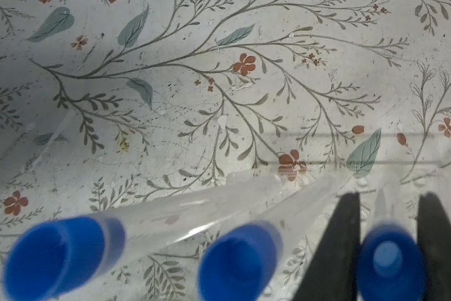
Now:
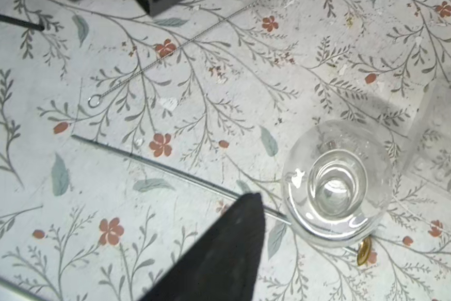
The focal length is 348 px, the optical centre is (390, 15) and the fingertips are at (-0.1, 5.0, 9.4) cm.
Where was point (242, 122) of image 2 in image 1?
out of view
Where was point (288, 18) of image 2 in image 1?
[39, 183]
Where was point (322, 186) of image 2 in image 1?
out of view
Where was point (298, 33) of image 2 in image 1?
[58, 196]
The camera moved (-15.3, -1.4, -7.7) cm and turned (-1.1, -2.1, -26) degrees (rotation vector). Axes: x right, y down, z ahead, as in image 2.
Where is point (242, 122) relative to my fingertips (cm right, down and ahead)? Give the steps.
In image 1: out of view, so can't triangulate
Estimated depth ≈ 29.2 cm
Right of the camera ≈ -12.4 cm
Down from the camera ≈ 8.4 cm
Offset = (right, down, depth) - fingertips = (-12.4, 8.4, 29.2) - (-0.1, 5.0, 9.4) = (-12.3, 3.4, 19.8) cm
Between the fingers? no
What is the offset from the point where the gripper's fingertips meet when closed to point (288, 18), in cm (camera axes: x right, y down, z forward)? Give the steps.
In image 1: (39, 183)
Lens distortion: small
With the camera's turn undone = (39, 183) rotated by (1.1, 2.1, 26) degrees = (31, 9)
Disparity in x = 31 - 288 = -257 px
Pixels from centre = 31 - 390 = -359 px
Depth = (focal length · move right - pixels from centre · move ahead) / disparity = (348 · (-15.3) - (-359) · (-7.7)) / (-257) = (-5324.4 - 2764.3) / (-257) = -8088.7 / (-257) = 31.5 cm
Right of the camera = (x - centre x) · depth / focal length = (288 - 390) · 31.5 / 348 = -9.2 cm
Down from the camera = (y - centre y) · depth / focal length = (18 - 15) · 31.5 / 348 = 0.3 cm
Offset = (right, down, depth) - fingertips = (-9.2, 0.3, 31.5) - (-0.1, 5.0, 9.4) = (-9.1, -4.7, 22.1) cm
Between the fingers? no
